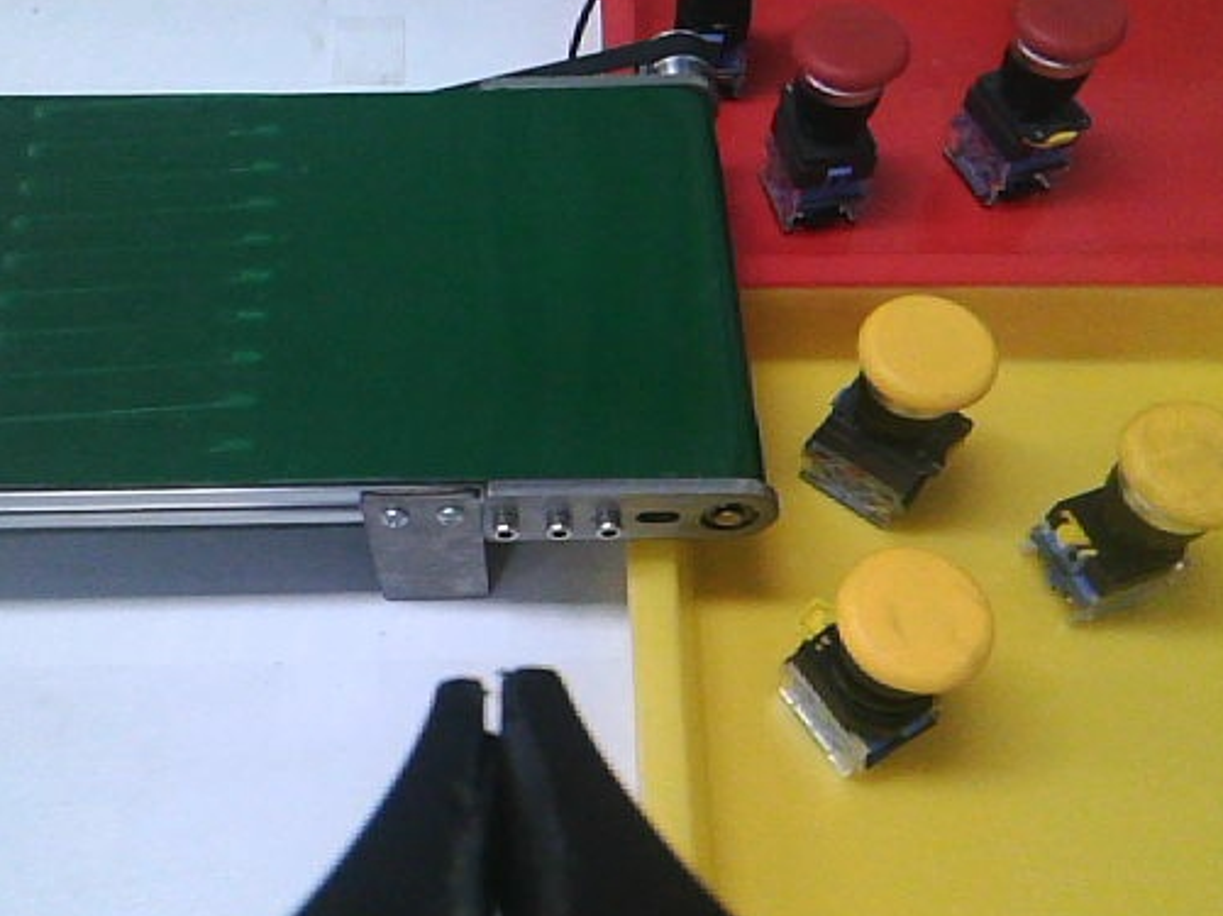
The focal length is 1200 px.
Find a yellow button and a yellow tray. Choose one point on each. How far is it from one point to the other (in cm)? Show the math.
Yellow button: at (911, 616), depth ≈ 29.8 cm
Yellow tray: at (1053, 878), depth ≈ 33.7 cm
Gap across the image ≈ 9.4 cm
Depth gap = 33.7 − 29.8 = 3.9 cm
Straight-line distance = √(gap across the image² + depth gap²) = √(9.4² + 3.9²) = 10.2 cm
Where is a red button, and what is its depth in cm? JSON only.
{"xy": [1070, 18], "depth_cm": 40.1}
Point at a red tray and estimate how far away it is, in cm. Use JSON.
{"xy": [1168, 201], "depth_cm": 46.0}
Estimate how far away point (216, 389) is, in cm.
34.3
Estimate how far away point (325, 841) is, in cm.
34.8
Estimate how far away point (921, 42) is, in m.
0.507
